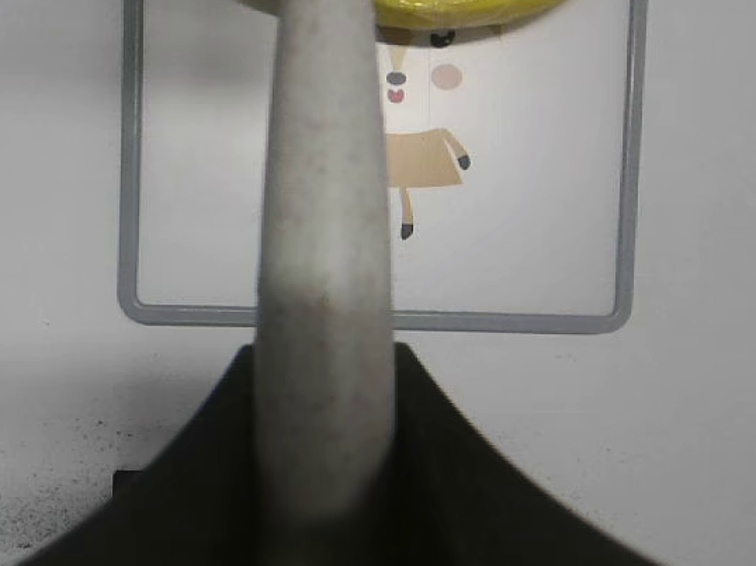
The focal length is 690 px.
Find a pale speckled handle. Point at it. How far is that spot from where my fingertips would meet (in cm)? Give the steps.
Where the fingertips would meet: pixel (326, 402), depth ≈ 12.1 cm
Pale speckled handle: pixel (325, 413), depth ≈ 8.1 cm
Ahead = object depth − fingertip depth = 8.1 − 12.1 = -4.0 cm
Right of the fingertips ≈ 0.0 cm
Down from the fingertips ≈ -0.7 cm
Distance = √(ahead² + right² + down²) = √((-4.0)² + 0.0² + (-0.7)²) = 4.1 cm
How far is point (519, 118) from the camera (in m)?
0.30
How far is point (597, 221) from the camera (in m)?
0.30
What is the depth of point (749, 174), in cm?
31.3
